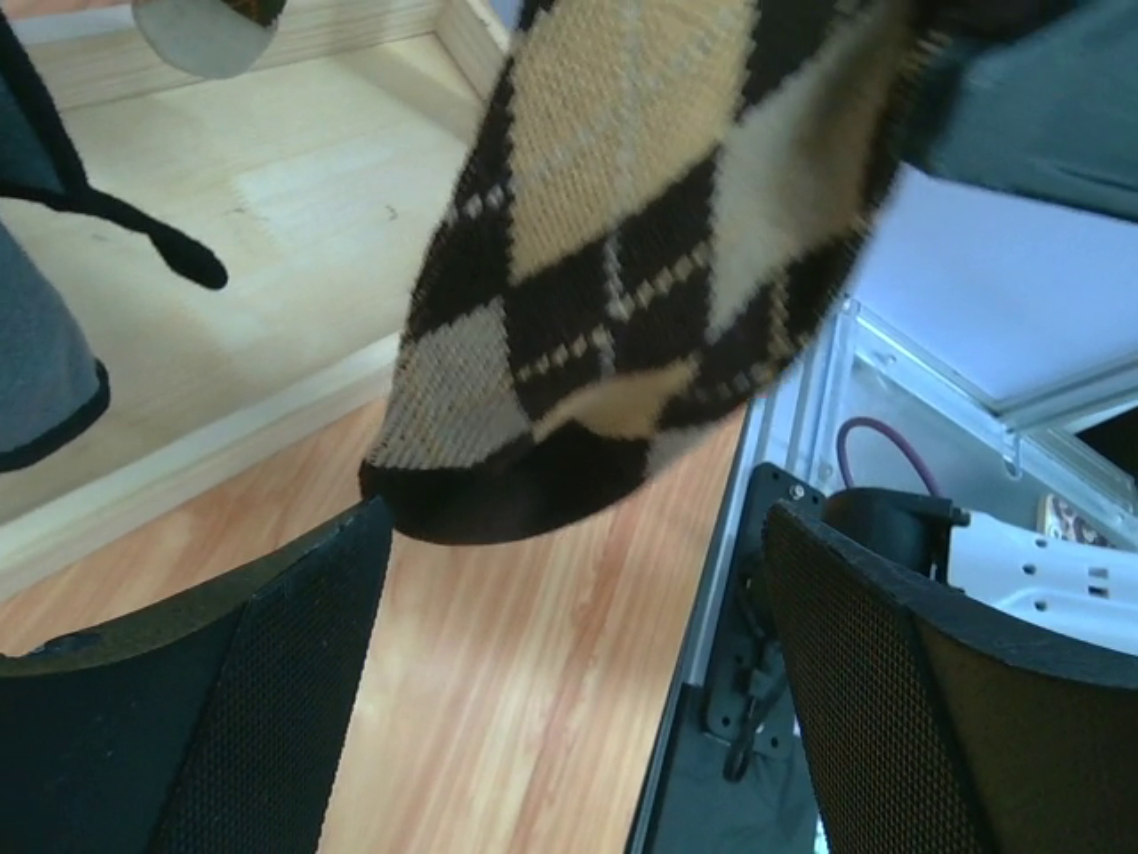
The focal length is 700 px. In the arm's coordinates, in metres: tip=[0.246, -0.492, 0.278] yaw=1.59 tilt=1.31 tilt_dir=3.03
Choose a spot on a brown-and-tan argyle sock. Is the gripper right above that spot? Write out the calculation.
Brown-and-tan argyle sock: at (678, 177)
Spot straight below the gripper: (371, 652)
Error right in the image ≈ -0.014 m (measured in the arm's xy plane; from this camera angle, the point appears right of the landing spot)
Error up in the image ≈ 0.032 m
Image right, in the arm's axes = (cos(yaw), sin(yaw)) = (cos(1.59), sin(1.59)) = (-0.019, 1.000)
Image up, in the arm's axes = (-sin(yaw), cos(yaw)) = (-1.000, -0.019)
Move = error right × image right + error up × image up = -0.014 × (-0.019, 1.000) + 0.032 × (-1.000, -0.019) = (-0.032, -0.015) m
Goal = tip + move = (0.246, -0.492) + (-0.032, -0.015) = (0.214, -0.507) m
Distance to move = √((-0.032)² + (-0.015)²) = 0.035 m
Lined up (within 0.02 m)? 0.035 ≥ 0.02, so no
